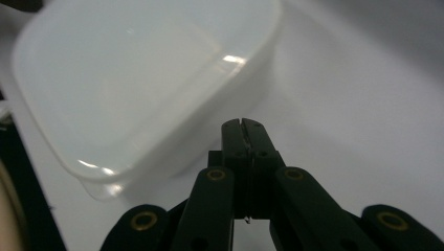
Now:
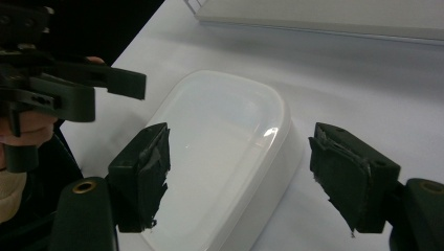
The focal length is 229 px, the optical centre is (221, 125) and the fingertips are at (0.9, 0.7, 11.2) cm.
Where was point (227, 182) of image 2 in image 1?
[171, 96]
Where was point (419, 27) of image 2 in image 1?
out of view
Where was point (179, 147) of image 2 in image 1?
[117, 30]
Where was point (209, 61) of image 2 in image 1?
out of view
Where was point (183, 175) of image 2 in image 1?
[115, 67]
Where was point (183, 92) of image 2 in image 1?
out of view
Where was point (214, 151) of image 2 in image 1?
[163, 51]
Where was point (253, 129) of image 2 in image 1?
[223, 41]
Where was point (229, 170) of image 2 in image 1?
[178, 83]
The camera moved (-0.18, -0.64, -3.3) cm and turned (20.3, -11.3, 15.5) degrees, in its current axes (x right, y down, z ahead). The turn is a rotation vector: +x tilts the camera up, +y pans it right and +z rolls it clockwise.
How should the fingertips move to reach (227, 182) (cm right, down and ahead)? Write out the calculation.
In image 1: (171, 96)
Lens distortion: small
Corrected for the turn = (171, 96) rotated by (-20.3, 11.3, -15.5) degrees = (221, 186)
Shift in x = 221 - 227 = -6 px, too small to triangulate
Depth by eye ≈ 13.1 cm
Right of the camera = (x - centre x) × depth / focal length = (227 - 221) × 13.1 / 229 = 0.3 cm
Down from the camera = (y - centre y) × depth / focal length = (182 - 125) × 13.1 / 229 = 3.3 cm
Offset = (right, down, depth) - fingertips = (0.3, 3.3, 13.1) - (0.9, 0.7, 11.2) = (-0.6, 2.6, 1.9) cm
Between the fingers? no
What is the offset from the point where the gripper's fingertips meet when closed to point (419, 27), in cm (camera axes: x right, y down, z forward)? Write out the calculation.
In image 1: out of view, so can't triangulate
Depth by eye ≈ 16.4 cm
Right of the camera = (x - centre x) × depth / focal length = (419 - 221) × 16.4 / 229 = 14.2 cm
Down from the camera = (y - centre y) × depth / focal length = (27 - 125) × 16.4 / 229 = -7.0 cm
Offset = (right, down, depth) - fingertips = (14.2, -7.0, 16.4) - (0.9, 0.7, 11.2) = (13.3, -7.7, 5.2) cm
Between the fingers? no
